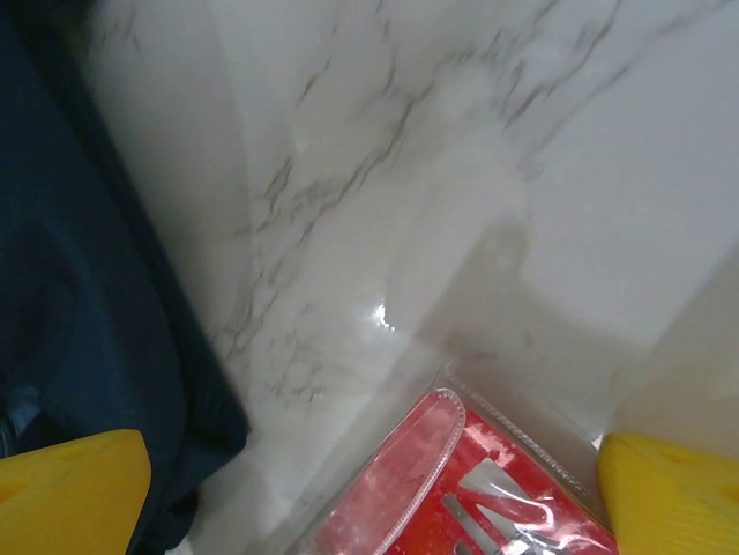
From where this photo was taken, how far away is the spot at <495, 227>?
Options: 14 millimetres | 26 millimetres | 50 millimetres | 95 millimetres
95 millimetres
What margin of depth does the spot at <158, 279> have over the spot at <547, 367>?
Options: 50 millimetres | 164 millimetres | 111 millimetres | 75 millimetres
50 millimetres
In three-dimensional space, how far apart are the spot at <158, 279> and the spot at <547, 367>?
Options: 119 millimetres | 45 millimetres | 27 millimetres | 73 millimetres
119 millimetres
What distance separates the spot at <456, 309> from the spot at <495, 227>?
Options: 21 millimetres | 10 millimetres
21 millimetres
What's the depth to the spot at <676, 398>?
Options: 27 millimetres | 47 millimetres | 85 millimetres | 152 millimetres
85 millimetres
Next, the distance between the spot at <199, 354> and the spot at <733, 437>.
Options: 362 millimetres | 140 millimetres | 225 millimetres
140 millimetres
